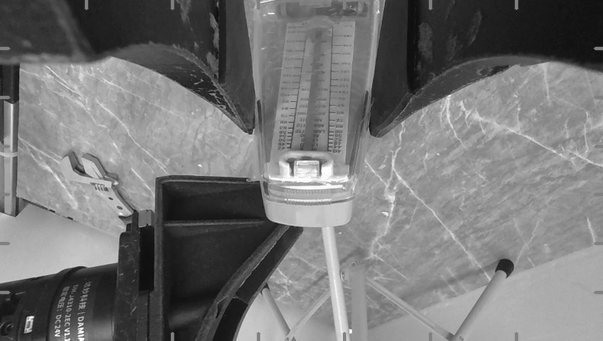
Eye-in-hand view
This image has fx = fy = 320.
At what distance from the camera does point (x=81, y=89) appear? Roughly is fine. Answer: Around 341mm.
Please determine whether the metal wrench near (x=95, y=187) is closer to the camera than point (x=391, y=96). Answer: No.
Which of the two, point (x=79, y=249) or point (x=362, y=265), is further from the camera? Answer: Point (x=79, y=249).
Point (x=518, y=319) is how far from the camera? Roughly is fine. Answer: Around 476mm.
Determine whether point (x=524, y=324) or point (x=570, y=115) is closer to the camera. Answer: Point (x=570, y=115).
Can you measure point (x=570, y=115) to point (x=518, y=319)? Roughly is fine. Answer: Around 327mm.
